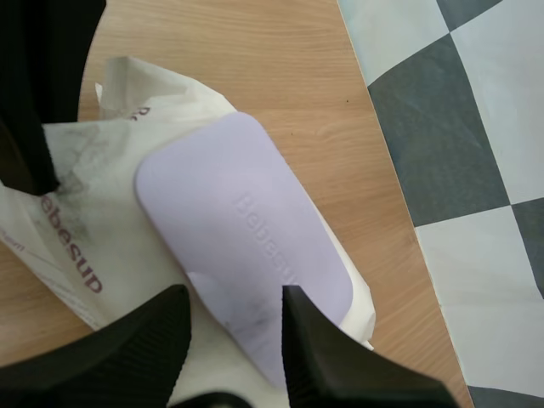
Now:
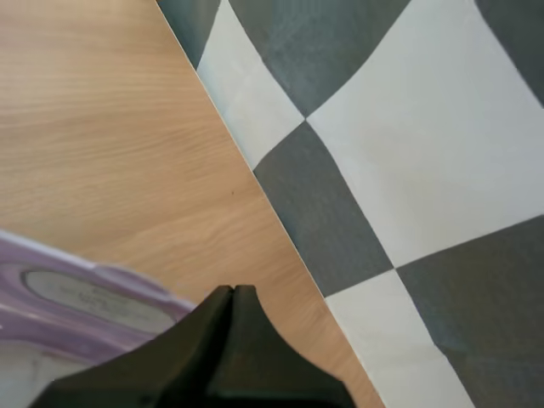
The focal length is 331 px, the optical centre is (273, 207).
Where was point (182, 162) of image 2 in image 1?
[306, 58]
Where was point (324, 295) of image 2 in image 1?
[415, 224]
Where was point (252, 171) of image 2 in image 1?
[367, 86]
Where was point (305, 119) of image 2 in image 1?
[449, 32]
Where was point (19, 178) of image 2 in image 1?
[169, 27]
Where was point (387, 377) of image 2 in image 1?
[462, 315]
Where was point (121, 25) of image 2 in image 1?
out of view
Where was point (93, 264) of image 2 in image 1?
hidden
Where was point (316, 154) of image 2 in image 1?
[451, 73]
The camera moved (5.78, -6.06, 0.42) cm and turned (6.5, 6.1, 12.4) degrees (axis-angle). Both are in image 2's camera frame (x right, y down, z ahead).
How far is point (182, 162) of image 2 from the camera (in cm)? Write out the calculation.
Match in image 1: (306, 58)
Lens distortion: small
With the camera's turn undone = (306, 58) rotated by (-6.5, -6.1, -12.4) degrees = (243, 101)
Disparity in x = 243 − 182 = 61 px
Pixels from centre = 243 − 273 = -30 px
Depth = (focal length × move right − pixels from centre × move ahead) ÷ disparity = (331 × 5.78 − (-30) × 0.42) ÷ 61 = (1913.18 − (-12.6)) ÷ 61 = 1925.78 ÷ 61 = 31.6 cm
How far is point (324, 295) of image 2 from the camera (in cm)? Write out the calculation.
Match in image 1: (415, 224)
Lens distortion: small
With the camera's turn undone = (415, 224) rotated by (-6.5, -6.1, -12.4) degrees = (380, 234)
Disparity in y = 234 − 295 = -61 px
Pixels from centre = 234 − 207 = 27 px
Depth = (focal length × move down − pixels from centre × move ahead) ÷ disparity = (331 × (-6.06) − 27 × 0.42) ÷ (-61) = (-2005.86 − 11.34) ÷ (-61) = -2017.2 ÷ (-61) = 33.1 cm
